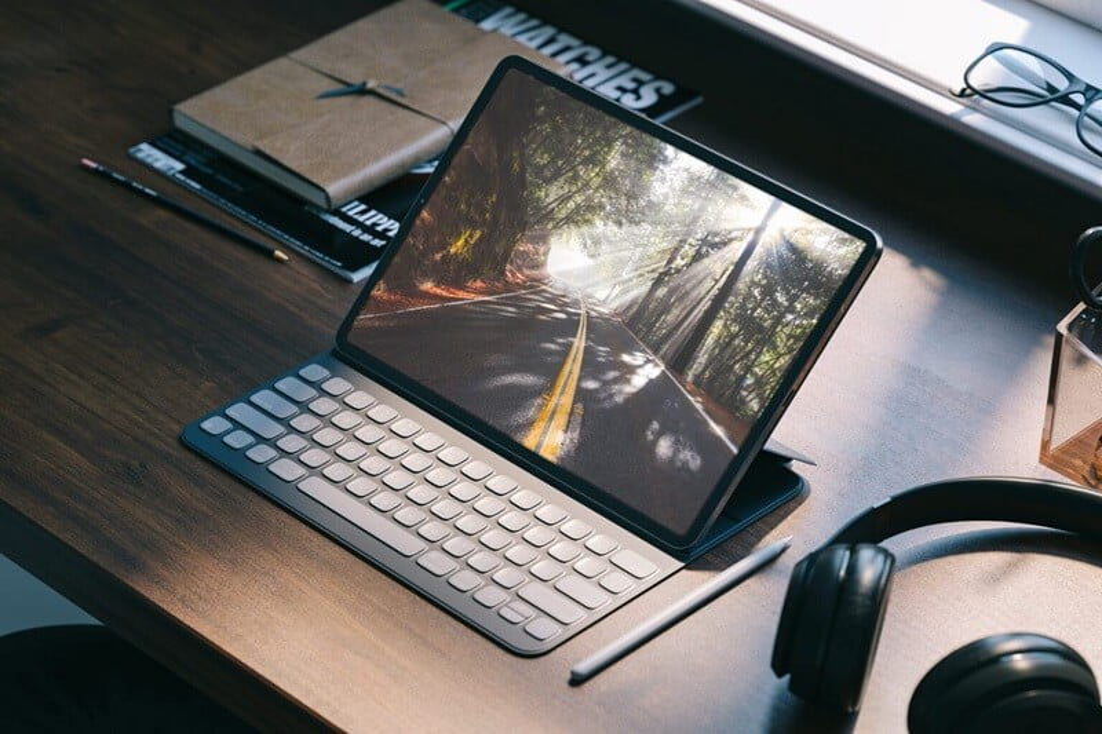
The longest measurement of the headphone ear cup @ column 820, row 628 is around 7.2 cm.
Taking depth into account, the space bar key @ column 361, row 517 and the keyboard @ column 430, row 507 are 3.5 cm apart.
